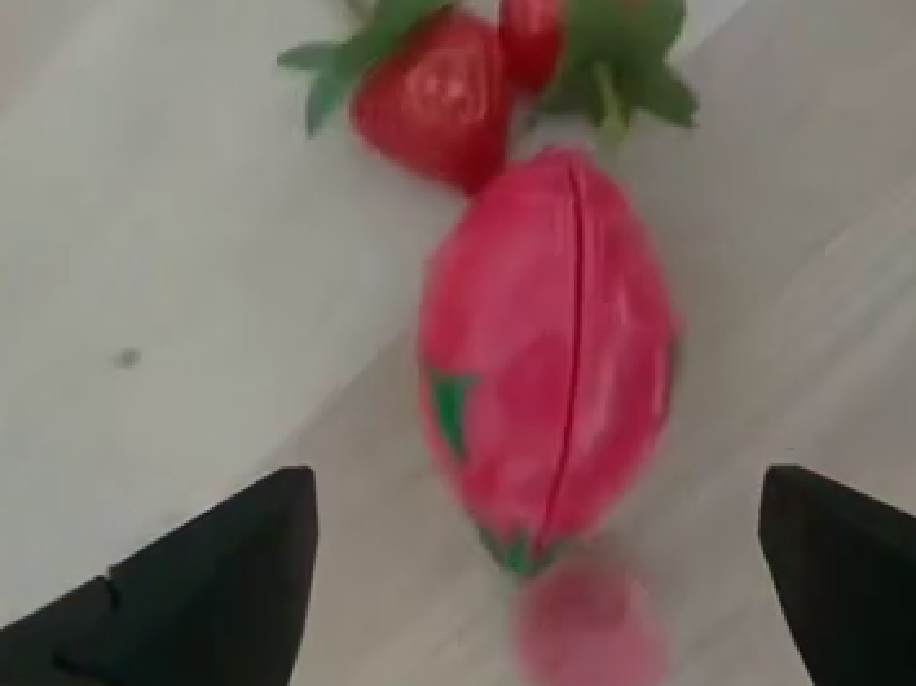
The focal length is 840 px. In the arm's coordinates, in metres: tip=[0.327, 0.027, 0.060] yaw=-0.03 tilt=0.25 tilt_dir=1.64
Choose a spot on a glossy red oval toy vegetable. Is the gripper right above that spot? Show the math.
Glossy red oval toy vegetable: at (547, 358)
Going straight down, the gripper lands at: (537, 466)
Offset right in the picture ≈ 0.001 m
Offset up in the picture ≈ 0.017 m
Picture right, in the arm's axes = (cos(yaw), sin(yaw)) = (cos(-0.03), sin(-0.03)) = (1.000, -0.030)
Picture up, in the arm's axes = (-sin(yaw), cos(yaw)) = (0.030, 1.000)
Move = offset right * picture right + offset up * picture up = 0.001 * (1.000, -0.030) + 0.017 * (0.030, 1.000) = (0.002, 0.017) m
New position = tip + move = (0.327, 0.027) + (0.002, 0.017) = (0.329, 0.044) m
Distance to move = sqrt(0.002^2 + 0.017^2) = 0.017 m
Lined up (within 0.02 m)? 0.017 < 0.02, so yes
